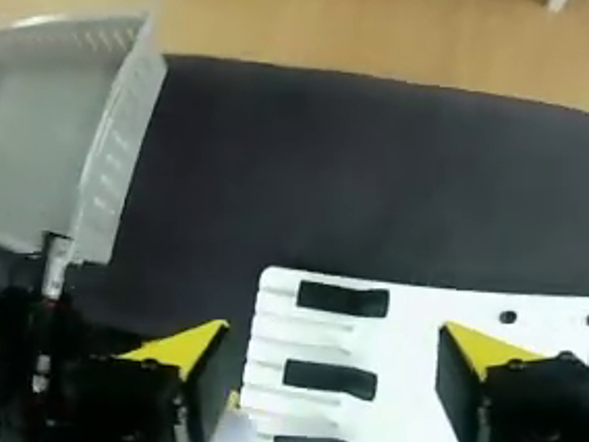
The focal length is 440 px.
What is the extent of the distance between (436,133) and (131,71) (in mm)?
281

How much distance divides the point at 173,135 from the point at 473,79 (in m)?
1.041

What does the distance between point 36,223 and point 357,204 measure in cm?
34.1

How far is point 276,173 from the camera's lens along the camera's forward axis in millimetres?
388

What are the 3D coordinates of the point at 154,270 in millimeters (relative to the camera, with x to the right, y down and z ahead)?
(-127, 46, 383)

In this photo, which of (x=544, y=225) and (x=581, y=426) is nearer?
(x=581, y=426)

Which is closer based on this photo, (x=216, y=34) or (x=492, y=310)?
(x=492, y=310)

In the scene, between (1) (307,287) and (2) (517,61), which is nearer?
(1) (307,287)

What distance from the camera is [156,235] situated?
392 millimetres

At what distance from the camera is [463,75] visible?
1.174 meters

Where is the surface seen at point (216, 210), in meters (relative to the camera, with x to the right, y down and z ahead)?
(-0.069, -0.008, 0.388)

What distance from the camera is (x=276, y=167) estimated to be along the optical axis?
1.277 ft

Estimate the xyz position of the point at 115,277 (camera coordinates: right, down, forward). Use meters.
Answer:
(-0.169, 0.055, 0.388)

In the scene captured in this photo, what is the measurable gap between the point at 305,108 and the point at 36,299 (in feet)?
0.972

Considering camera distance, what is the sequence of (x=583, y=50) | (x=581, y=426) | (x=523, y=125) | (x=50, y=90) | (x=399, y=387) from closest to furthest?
(x=581, y=426), (x=399, y=387), (x=523, y=125), (x=50, y=90), (x=583, y=50)

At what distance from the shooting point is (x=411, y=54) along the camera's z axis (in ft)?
4.005

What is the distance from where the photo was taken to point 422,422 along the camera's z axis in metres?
0.303

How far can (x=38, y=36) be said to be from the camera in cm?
42.7

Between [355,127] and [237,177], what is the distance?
116mm

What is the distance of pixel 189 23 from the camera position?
4.614 feet

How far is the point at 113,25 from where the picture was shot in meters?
0.394

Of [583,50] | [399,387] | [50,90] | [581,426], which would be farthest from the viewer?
[583,50]

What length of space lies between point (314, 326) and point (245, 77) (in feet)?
0.816
